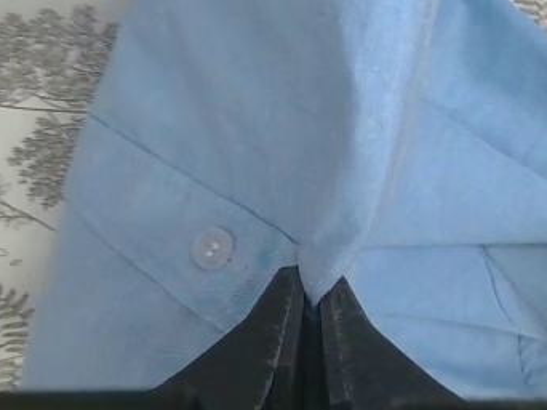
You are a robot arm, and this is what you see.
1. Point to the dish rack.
The camera can't see the dish rack from here.
